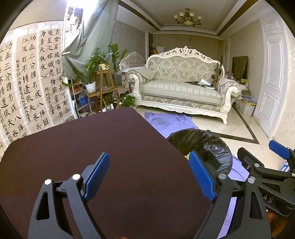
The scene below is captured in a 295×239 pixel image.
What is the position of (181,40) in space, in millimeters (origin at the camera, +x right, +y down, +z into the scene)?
(1530, -3989, 4147)

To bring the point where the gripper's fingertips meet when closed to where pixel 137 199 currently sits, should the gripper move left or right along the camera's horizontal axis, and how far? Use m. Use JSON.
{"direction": "left", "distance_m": 0.020}

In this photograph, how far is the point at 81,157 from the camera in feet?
0.81

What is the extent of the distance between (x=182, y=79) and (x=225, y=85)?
87.2 centimetres

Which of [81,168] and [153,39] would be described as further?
[153,39]

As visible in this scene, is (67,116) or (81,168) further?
(67,116)

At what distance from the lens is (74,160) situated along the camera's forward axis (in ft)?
0.78

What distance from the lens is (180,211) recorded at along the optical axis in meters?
0.14

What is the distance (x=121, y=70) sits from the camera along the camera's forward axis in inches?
113.44

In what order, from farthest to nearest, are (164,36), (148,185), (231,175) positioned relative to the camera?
(164,36) → (231,175) → (148,185)

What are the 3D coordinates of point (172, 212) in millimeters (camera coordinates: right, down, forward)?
(40, 149, 145)

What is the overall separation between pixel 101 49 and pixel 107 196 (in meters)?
1.86

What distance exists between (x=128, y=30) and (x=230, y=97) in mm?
3592

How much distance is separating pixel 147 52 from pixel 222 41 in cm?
365.7

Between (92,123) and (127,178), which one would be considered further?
(92,123)

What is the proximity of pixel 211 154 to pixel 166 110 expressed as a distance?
1527mm

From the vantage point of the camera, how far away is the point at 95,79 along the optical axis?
1.32 metres

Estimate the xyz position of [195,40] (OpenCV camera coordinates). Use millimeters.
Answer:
(2161, -3942, 3858)

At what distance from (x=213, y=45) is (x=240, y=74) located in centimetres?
268.0

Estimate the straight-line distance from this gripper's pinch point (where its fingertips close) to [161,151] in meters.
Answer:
0.15

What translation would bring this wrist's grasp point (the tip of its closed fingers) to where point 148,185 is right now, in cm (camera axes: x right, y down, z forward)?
(-0.1, 8.4, 6.4)

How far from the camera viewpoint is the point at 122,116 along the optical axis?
445 millimetres

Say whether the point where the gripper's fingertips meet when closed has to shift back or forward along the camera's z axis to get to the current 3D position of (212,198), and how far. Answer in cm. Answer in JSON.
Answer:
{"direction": "back", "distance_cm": 7.6}

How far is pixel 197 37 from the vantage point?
3747mm

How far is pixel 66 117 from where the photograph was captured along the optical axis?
3.470 feet

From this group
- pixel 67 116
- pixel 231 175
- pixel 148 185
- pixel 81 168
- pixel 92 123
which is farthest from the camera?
pixel 67 116

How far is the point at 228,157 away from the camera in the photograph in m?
0.33
